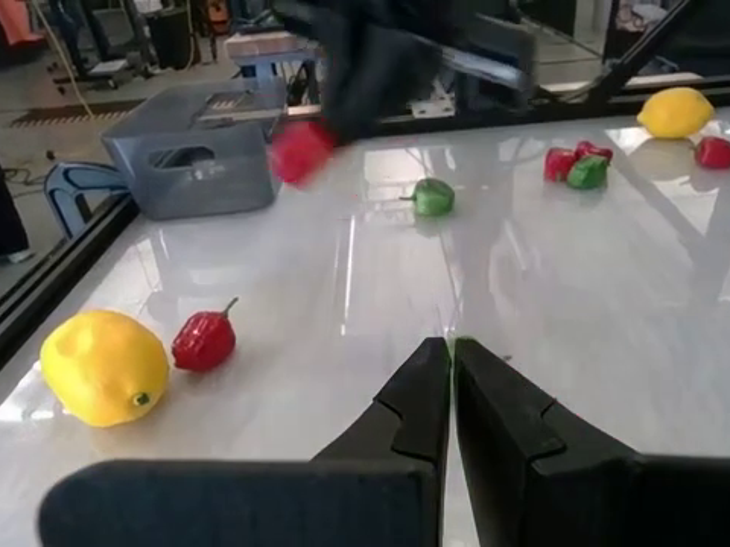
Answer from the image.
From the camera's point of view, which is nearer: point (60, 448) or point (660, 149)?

point (60, 448)

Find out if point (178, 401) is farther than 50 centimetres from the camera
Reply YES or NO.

NO

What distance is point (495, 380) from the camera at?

8.0 centimetres

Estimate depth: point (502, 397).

7.4 centimetres

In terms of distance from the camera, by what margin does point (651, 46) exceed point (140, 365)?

28.0 centimetres

